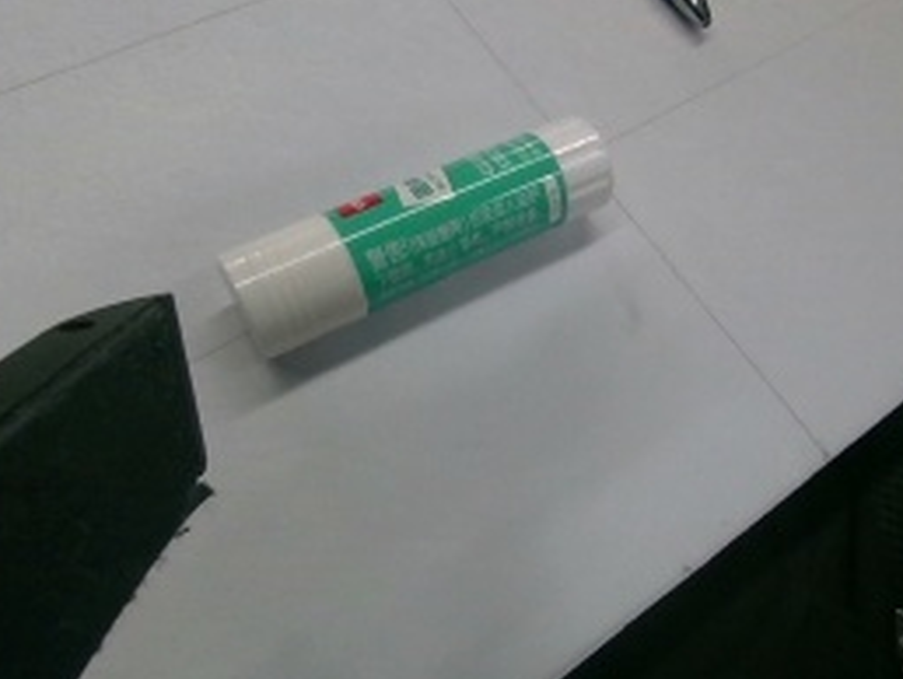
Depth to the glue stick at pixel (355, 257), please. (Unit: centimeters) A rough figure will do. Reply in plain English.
The estimated depth of the glue stick at pixel (355, 257) from the camera is 17 cm.
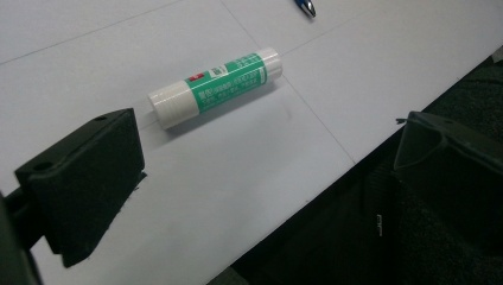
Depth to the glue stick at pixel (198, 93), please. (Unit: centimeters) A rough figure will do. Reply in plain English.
The estimated depth of the glue stick at pixel (198, 93) from the camera is 17 cm.
